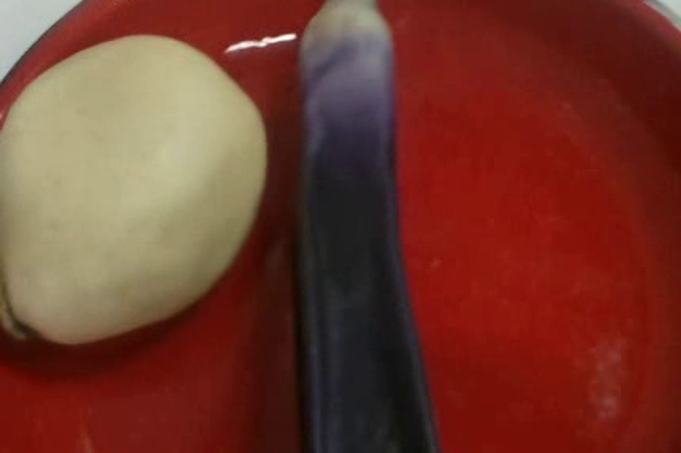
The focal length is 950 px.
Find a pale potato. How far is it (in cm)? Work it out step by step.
Position in the image: (127, 184)
Endpoints: (83, 51), (157, 322)
Apparent size = √((157 − 83)² + (322 − 51)²) = 281 px
Real size ≈ 7.7 cm
Distance from the camera = focal length × real size / apparent size = 950 × 7.7 / 281 = 26.0 cm
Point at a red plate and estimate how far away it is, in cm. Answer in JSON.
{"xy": [575, 255], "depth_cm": 29.3}
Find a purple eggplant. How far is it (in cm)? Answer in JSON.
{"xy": [365, 350], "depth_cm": 24.4}
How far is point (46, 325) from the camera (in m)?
0.259
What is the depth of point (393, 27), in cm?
32.0
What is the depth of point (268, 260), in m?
0.300
